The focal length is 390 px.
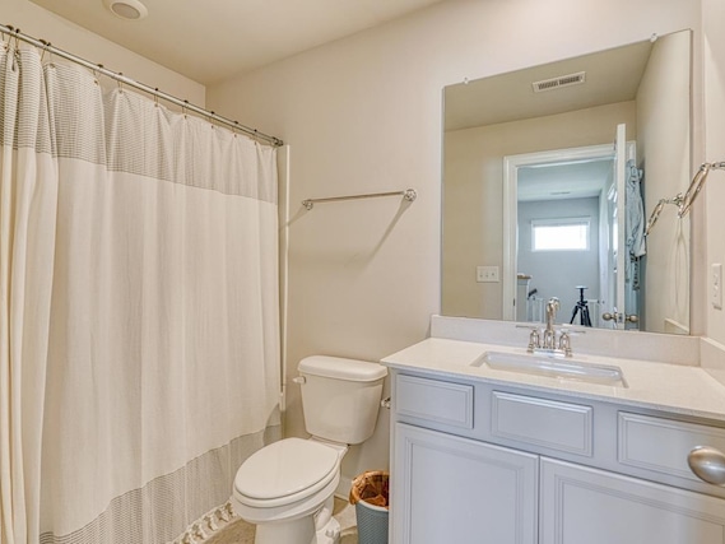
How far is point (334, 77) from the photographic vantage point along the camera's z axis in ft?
6.85

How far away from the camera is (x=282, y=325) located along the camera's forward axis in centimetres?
226

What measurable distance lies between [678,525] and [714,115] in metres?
1.18

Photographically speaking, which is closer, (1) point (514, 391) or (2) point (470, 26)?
(1) point (514, 391)

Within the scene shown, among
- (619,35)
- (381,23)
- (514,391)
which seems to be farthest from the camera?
(381,23)

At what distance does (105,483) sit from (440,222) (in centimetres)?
171

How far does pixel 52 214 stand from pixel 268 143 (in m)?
1.25

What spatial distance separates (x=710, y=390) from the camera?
1.11 m

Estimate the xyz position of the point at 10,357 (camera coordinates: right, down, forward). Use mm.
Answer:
(-1108, 269, 1169)

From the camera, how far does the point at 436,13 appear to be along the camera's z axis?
1820 mm

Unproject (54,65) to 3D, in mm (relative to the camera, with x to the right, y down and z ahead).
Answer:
(-1070, -716, 1294)

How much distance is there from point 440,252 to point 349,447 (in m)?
1.11

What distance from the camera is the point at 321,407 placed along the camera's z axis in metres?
1.89

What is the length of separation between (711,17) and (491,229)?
95 centimetres

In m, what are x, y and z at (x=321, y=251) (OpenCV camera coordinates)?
(-0.23, -0.11, 2.14)

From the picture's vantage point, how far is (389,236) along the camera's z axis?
1935 mm

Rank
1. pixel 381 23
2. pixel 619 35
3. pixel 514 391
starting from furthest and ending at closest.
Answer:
pixel 381 23
pixel 619 35
pixel 514 391

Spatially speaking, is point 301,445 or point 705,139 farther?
point 301,445

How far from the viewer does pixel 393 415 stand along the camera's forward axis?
138cm

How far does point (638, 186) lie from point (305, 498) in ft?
5.49

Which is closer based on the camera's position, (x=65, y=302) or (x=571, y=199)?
(x=65, y=302)

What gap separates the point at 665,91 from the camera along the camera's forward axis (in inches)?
57.4

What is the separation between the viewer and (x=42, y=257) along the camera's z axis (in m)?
1.23
